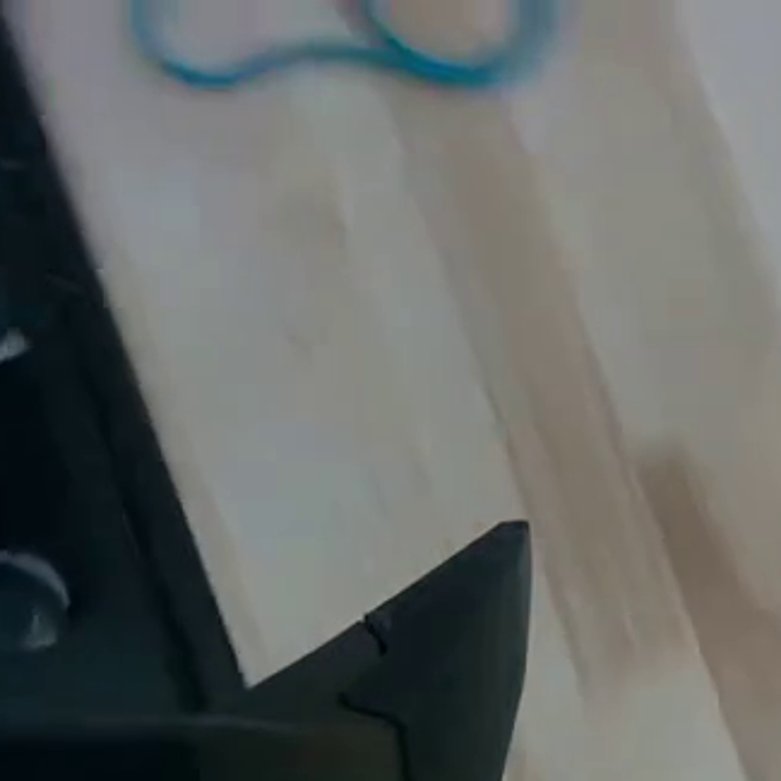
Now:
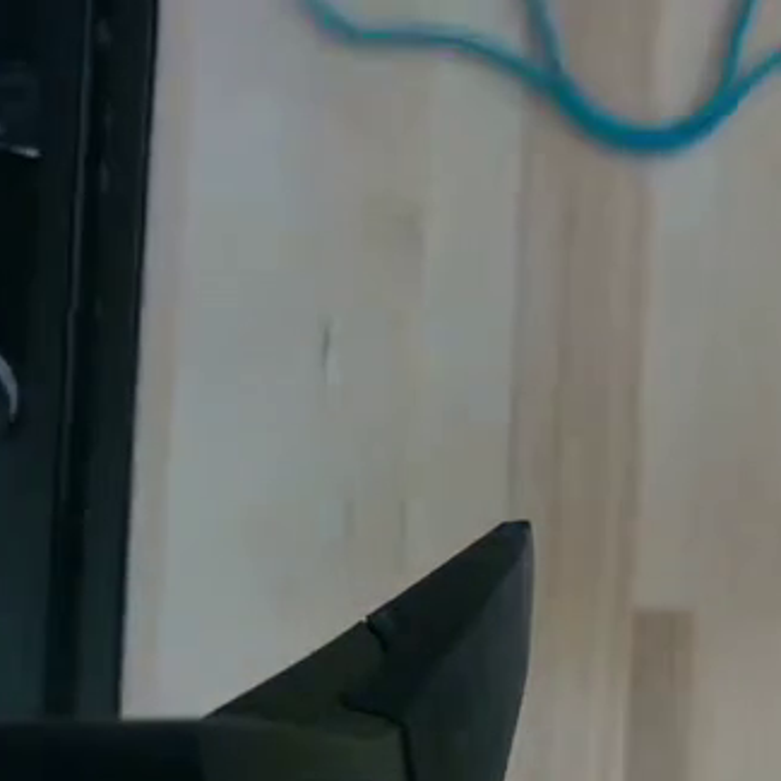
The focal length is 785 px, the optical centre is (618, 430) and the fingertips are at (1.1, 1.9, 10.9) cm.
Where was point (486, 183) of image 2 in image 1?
[375, 160]
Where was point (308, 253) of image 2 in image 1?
[254, 277]
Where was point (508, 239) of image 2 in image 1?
[410, 198]
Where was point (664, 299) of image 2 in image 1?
[558, 195]
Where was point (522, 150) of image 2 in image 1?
[393, 119]
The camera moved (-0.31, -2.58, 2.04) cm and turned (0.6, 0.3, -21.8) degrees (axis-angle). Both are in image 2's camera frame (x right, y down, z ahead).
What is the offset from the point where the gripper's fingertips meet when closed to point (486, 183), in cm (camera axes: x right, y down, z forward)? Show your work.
Match in image 1: (375, 160)
Lens distortion: small
With the camera's turn undone = (375, 160) rotated by (-0.6, -0.3, 21.8) degrees = (487, 97)
Disparity in y = 97 − 183 = -86 px
Pixels from centre = 97 − 430 = -333 px
Depth = (focal length × move down − pixels from centre × move ahead) / disparity = (785 × (-2.58) − (-333) × 2.04) / (-86) = (-2025.3 − (-679.32)) / (-86) = -1345.98 / (-86) = 15.7 cm
Right of the camera = (x − centre x) × depth / focal length = (486 − 618) × 15.7 / 785 = -2.6 cm
Down from the camera = (y − centre y) × depth / focal length = (183 − 430) × 15.7 / 785 = -4.9 cm
Offset = (right, down, depth) − fingertips = (-2.6, -4.9, 15.7) − (1.1, 1.9, 10.9) = (-3.7, -6.8, 4.8) cm
Between the fingers? no
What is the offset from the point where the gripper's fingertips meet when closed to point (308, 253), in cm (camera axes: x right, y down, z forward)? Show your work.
Match in image 1: (254, 277)
Lens distortion: small
With the camera's turn undone = (254, 277) rotated by (-0.6, -0.3, 21.8) degrees = (331, 160)
Disparity in y = 160 − 253 = -93 px
Pixels from centre = 160 − 430 = -270 px
Depth = (focal length × move down − pixels from centre × move ahead) / disparity = (785 × (-2.58) − (-270) × 2.04) / (-93) = (-2025.3 − (-550.8)) / (-93) = -1474.5 / (-93) = 15.9 cm
Right of the camera = (x − centre x) × depth / focal length = (308 − 618) × 15.9 / 785 = -6.3 cm
Down from the camera = (y − centre y) × depth / focal length = (253 − 430) × 15.9 / 785 = -3.6 cm
Offset = (right, down, depth) − fingertips = (-6.3, -3.6, 15.9) − (1.1, 1.9, 10.9) = (-7.4, -5.5, 5.0) cm
Between the fingers? no
